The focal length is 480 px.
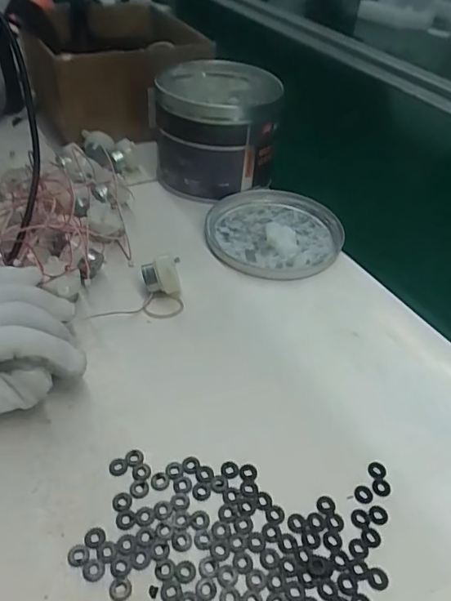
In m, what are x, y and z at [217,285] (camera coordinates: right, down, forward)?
(-0.007, -0.013, 0.411)

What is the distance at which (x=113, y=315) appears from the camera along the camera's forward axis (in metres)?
0.36

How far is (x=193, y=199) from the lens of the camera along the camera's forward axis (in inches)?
20.01

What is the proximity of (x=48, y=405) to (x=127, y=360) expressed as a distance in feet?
0.21

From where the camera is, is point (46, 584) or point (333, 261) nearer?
point (46, 584)

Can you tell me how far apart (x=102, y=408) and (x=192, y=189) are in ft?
0.88

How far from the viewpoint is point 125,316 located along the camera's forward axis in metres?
0.37

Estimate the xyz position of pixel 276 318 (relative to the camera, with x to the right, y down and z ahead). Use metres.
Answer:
(0.041, 0.015, 0.387)

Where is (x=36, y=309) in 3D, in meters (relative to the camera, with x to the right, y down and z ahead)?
(-0.125, 0.006, 0.318)

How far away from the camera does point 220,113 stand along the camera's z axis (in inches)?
17.16

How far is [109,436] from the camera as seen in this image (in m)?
0.30

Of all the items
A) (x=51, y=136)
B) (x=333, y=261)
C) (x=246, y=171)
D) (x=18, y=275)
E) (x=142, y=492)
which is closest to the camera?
(x=142, y=492)

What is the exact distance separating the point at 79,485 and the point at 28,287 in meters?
0.14

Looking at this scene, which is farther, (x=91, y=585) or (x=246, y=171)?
(x=246, y=171)

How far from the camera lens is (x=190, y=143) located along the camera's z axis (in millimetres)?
459

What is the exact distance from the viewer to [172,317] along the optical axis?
38.0cm

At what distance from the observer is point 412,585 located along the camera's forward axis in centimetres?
24.9

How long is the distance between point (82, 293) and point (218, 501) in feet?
0.65

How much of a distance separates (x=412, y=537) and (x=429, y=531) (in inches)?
0.46

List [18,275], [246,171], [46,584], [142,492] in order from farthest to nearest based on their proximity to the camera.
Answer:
[246,171], [18,275], [142,492], [46,584]

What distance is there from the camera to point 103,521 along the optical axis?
260 millimetres

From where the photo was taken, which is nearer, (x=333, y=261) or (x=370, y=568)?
(x=370, y=568)
